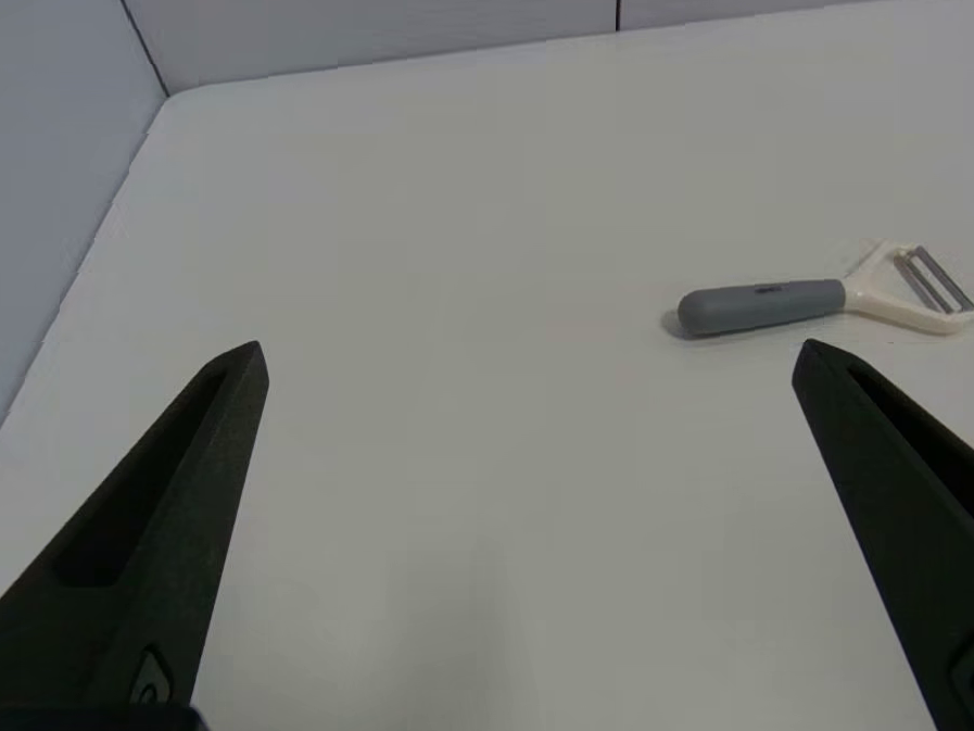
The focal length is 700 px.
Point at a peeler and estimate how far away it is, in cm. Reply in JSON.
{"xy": [740, 307], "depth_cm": 35.7}
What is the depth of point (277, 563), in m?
0.323
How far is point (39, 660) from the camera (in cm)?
6.4
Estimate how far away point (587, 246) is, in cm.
43.2
